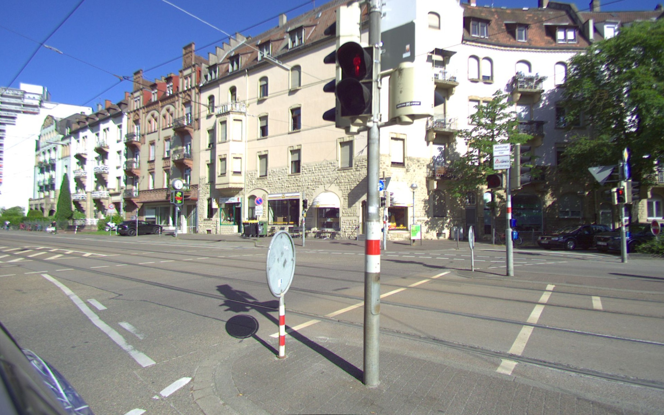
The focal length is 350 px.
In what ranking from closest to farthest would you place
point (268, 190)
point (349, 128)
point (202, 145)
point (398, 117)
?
point (398, 117)
point (349, 128)
point (268, 190)
point (202, 145)

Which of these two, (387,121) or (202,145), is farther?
(202,145)

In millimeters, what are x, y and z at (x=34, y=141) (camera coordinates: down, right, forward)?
(-13509, -63171, 74450)

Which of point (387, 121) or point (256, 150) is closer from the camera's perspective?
point (387, 121)

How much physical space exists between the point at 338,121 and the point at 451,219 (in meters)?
24.5

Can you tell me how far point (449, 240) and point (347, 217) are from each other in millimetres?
7797

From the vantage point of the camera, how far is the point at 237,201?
31969mm

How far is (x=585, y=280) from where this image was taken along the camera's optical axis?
7931 millimetres

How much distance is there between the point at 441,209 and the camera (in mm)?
25868

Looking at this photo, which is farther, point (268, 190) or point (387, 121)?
point (268, 190)

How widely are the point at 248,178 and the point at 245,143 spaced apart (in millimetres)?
3210

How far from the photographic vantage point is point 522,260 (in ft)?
44.5

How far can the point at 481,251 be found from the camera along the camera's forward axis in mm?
18447

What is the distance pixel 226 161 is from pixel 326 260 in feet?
71.2

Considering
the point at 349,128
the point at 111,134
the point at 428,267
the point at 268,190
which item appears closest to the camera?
the point at 349,128

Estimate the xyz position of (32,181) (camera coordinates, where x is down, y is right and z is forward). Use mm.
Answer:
(-5212, -63050, 73928)

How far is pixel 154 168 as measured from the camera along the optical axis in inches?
1638

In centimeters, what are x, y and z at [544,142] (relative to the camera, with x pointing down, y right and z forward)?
(-497, 1740, 2760)

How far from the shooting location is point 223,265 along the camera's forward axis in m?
11.5

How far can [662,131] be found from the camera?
64.6ft

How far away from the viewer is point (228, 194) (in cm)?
3234

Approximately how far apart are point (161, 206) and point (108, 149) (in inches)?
640

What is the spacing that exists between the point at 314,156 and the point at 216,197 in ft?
41.3
